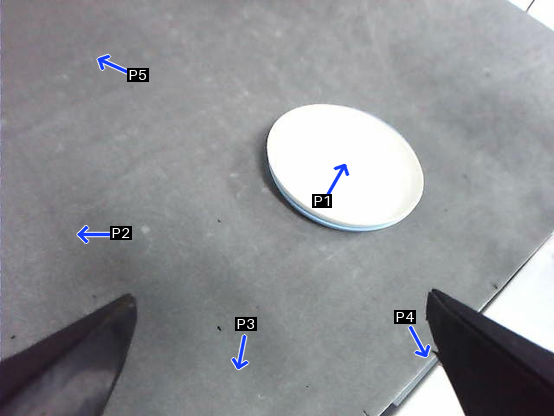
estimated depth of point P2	41.5 centimetres
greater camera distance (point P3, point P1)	point P1
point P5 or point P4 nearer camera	point P4
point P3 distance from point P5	46.5 centimetres
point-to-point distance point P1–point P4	24.5 centimetres
